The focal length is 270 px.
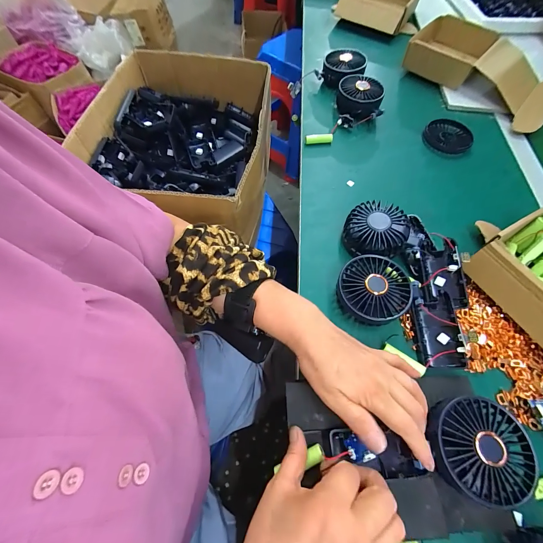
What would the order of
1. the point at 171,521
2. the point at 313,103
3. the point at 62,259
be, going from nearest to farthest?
the point at 62,259, the point at 171,521, the point at 313,103

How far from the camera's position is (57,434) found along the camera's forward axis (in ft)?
0.51

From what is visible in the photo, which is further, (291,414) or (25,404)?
(291,414)

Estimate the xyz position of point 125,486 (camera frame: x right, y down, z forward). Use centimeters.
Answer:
(-10.0, 14.7, 18.3)

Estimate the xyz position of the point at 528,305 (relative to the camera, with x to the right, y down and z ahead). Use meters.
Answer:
(0.301, 0.040, 0.314)

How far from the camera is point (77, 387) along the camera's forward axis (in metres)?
0.17

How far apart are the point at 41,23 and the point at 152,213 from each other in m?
1.78

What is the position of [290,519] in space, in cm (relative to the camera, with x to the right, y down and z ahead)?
(1.4, 17.6, 19.1)

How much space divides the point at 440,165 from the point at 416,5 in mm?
543

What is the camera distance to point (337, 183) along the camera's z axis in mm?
456

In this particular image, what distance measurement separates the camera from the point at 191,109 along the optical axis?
0.53 m

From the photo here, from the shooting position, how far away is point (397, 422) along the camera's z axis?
231 mm

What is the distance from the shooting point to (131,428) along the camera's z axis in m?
0.19

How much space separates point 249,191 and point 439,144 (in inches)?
14.82

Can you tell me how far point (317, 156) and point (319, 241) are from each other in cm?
17.5

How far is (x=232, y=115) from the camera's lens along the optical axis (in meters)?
0.56

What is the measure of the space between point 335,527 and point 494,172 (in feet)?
1.88

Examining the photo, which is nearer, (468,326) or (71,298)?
(71,298)

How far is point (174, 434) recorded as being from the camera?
0.23m

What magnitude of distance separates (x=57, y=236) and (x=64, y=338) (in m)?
0.07

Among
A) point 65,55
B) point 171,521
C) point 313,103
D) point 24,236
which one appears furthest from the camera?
point 65,55

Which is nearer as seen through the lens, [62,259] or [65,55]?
[62,259]

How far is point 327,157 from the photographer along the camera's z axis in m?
0.48
